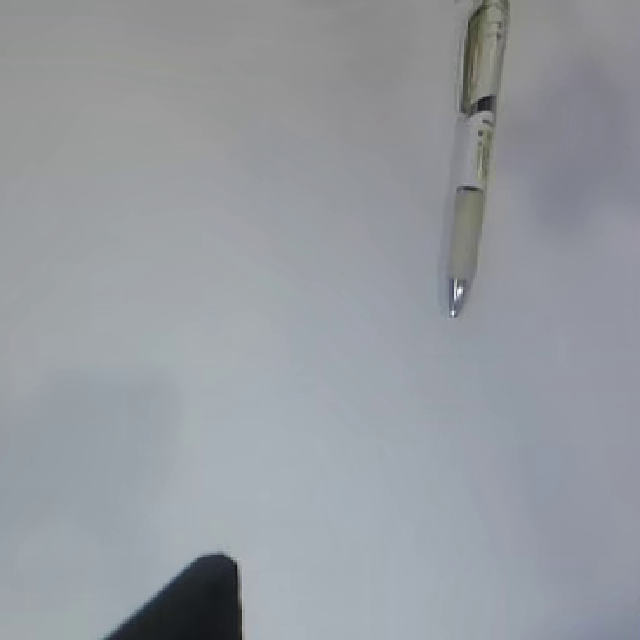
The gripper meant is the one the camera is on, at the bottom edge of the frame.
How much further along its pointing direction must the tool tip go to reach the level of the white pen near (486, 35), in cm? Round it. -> 29 centimetres
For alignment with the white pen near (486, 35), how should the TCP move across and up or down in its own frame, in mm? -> right by 21 millimetres / up by 82 millimetres
